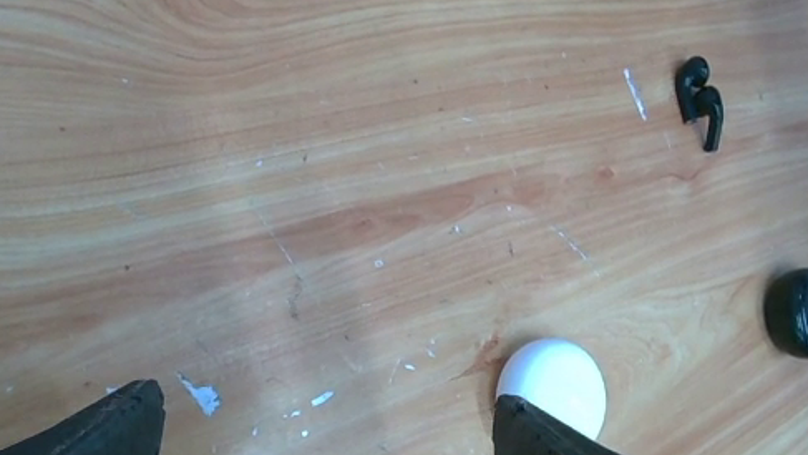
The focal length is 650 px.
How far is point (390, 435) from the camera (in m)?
0.238
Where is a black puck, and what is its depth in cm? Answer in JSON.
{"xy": [803, 299], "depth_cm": 33.5}
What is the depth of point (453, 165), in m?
0.258
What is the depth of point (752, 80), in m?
0.357
